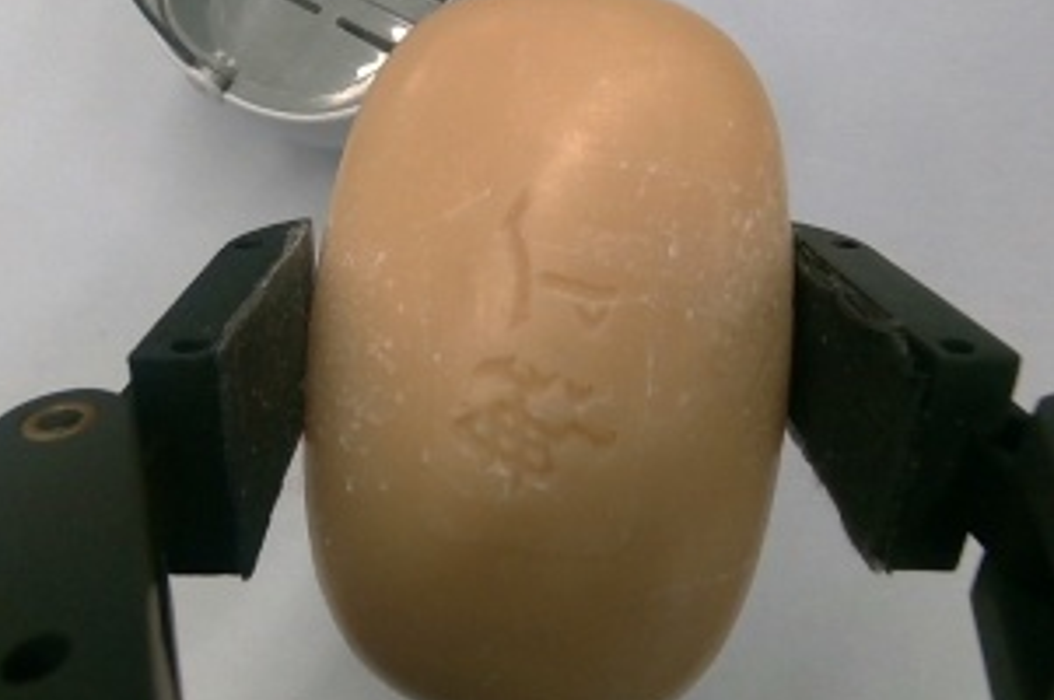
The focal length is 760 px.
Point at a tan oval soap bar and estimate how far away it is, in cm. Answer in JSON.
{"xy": [548, 320], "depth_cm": 7.7}
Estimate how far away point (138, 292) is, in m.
0.206
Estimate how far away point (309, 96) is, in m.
0.165
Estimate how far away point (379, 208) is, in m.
0.086
